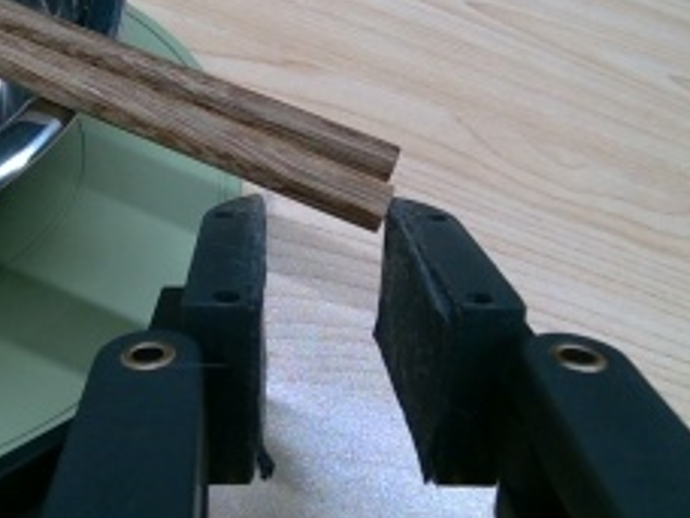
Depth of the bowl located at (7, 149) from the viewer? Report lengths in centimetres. 9.6 cm
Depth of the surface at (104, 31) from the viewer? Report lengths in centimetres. 10.0 cm
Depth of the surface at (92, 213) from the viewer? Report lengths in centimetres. 14.6 cm
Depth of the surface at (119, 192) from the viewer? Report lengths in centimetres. 15.1 cm
